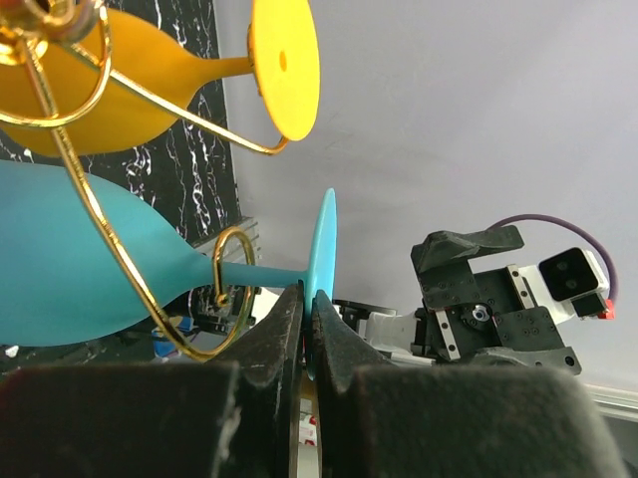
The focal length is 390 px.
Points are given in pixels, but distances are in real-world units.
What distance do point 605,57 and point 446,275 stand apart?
0.433 m

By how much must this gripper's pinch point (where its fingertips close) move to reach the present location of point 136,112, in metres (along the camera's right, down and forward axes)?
(-0.092, -0.088, 0.057)

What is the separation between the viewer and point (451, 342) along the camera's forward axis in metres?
0.333

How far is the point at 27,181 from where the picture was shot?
0.477 feet

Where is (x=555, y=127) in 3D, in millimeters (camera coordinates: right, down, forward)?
(363, -169, 575)

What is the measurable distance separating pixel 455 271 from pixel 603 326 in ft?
1.600

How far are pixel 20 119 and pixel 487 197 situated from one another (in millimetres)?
665

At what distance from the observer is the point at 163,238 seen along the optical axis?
0.158 m

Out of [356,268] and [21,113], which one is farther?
[356,268]

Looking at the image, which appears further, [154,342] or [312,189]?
[312,189]

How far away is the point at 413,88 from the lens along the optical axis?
63.0cm

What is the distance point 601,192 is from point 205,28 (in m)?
0.683

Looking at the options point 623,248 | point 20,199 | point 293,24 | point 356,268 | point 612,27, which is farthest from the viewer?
point 356,268

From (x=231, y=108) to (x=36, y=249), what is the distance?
672 mm

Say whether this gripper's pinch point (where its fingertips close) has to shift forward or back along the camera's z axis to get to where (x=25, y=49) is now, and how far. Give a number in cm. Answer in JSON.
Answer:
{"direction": "back", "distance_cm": 5.6}

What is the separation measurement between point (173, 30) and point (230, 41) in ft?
0.517

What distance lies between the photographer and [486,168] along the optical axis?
0.631m

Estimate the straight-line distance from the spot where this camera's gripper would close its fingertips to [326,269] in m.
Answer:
0.017

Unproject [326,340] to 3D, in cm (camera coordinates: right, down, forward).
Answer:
(0.3, 2.3, 9.0)

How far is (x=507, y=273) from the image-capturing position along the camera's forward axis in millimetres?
361

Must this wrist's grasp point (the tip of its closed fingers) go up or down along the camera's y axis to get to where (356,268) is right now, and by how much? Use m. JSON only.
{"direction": "down", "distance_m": 0.036}

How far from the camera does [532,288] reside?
35.2 cm

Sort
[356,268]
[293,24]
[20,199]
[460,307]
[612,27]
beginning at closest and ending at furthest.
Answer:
[20,199], [293,24], [460,307], [612,27], [356,268]

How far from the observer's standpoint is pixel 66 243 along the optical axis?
5.45 inches

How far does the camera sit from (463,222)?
2.227ft

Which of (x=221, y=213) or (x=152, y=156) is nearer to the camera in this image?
(x=152, y=156)

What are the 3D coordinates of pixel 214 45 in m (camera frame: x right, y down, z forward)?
(-0.169, -0.342, 0.674)
